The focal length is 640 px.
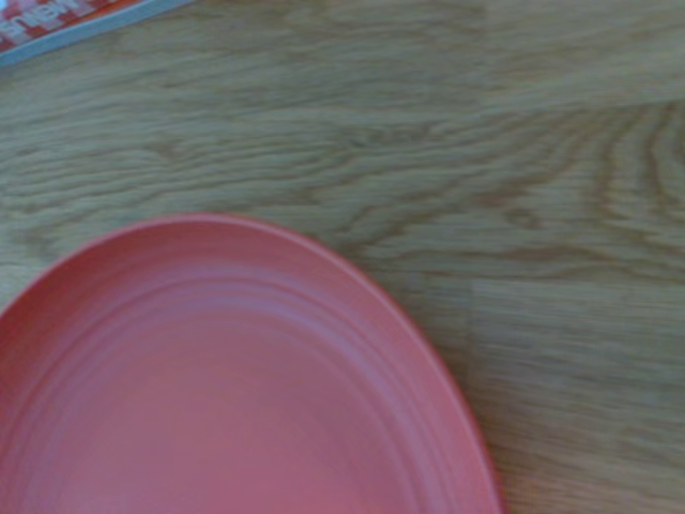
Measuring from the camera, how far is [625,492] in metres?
0.168

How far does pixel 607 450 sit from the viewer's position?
171 millimetres

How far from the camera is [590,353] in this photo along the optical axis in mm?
177

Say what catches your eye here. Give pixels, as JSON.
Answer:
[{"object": "plate", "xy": [237, 397]}]

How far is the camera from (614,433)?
0.171 metres
